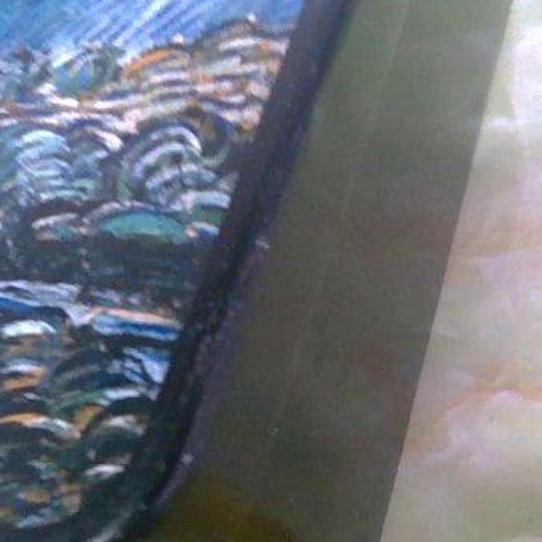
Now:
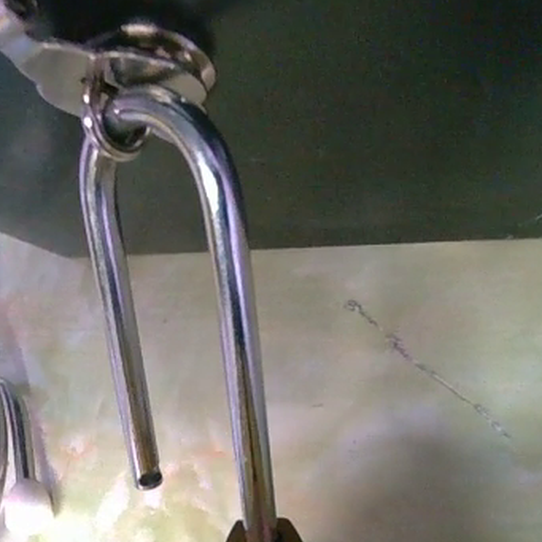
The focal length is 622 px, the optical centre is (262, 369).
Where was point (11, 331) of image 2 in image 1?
out of view
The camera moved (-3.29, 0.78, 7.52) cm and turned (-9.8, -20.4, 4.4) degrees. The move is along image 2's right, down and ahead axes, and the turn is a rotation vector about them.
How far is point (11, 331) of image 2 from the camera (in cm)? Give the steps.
In image 1: out of view, so can't triangulate
Estimated depth ~ 20.0 cm
